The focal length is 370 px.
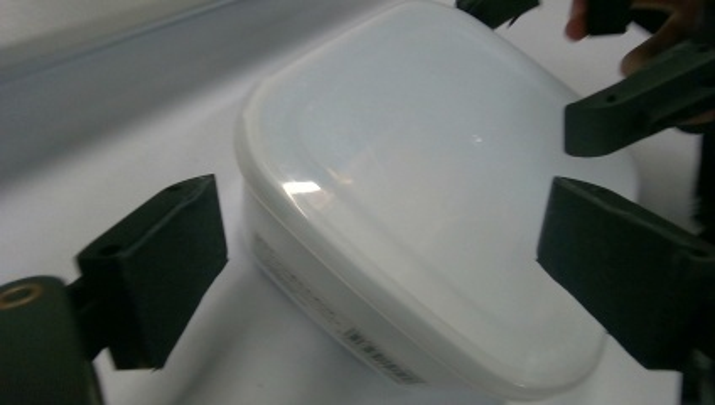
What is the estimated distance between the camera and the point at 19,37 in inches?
5.47

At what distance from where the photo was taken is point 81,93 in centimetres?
14.9

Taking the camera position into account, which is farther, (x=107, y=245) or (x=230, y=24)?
(x=230, y=24)

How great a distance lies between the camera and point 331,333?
132 millimetres

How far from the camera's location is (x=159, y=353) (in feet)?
0.25

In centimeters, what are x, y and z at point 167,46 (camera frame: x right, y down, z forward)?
(-9.2, -7.6, 17.7)

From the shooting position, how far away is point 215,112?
0.17m

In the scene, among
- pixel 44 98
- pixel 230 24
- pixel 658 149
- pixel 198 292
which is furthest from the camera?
pixel 658 149

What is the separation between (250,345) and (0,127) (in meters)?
0.12

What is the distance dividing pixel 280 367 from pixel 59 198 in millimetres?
97

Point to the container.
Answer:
(422,194)

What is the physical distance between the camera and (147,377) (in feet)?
0.36

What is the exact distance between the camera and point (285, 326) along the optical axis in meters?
0.13

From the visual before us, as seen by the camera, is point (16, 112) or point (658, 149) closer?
point (16, 112)

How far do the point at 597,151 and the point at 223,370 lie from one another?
140 millimetres

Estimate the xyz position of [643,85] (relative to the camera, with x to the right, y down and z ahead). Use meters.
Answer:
(0.083, -0.034, 0.106)

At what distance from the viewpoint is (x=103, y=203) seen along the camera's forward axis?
0.430 ft

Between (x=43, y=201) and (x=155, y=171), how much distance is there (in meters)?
0.04
